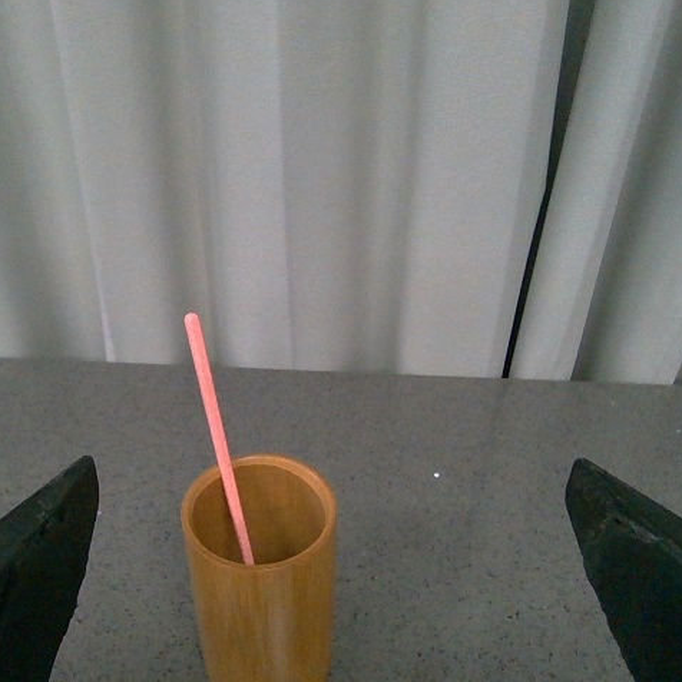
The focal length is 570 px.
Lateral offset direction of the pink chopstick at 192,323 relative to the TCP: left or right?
My answer: left.
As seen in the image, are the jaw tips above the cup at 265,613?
Yes.
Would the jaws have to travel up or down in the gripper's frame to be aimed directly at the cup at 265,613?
For pointing at the cup at 265,613, the required vertical shift in the end effector's frame is down.
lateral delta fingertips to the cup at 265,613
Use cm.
Around 1.3 cm left.
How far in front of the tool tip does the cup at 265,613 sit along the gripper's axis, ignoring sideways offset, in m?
0.095 m forward.
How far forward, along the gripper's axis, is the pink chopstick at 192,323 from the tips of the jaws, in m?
It's 0.195 m.
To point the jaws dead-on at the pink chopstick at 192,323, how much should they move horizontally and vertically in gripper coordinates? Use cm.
Move the gripper 5.3 cm left and 7.3 cm down.
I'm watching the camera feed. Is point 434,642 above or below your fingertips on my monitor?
In the photo, point 434,642 is below the fingertips.
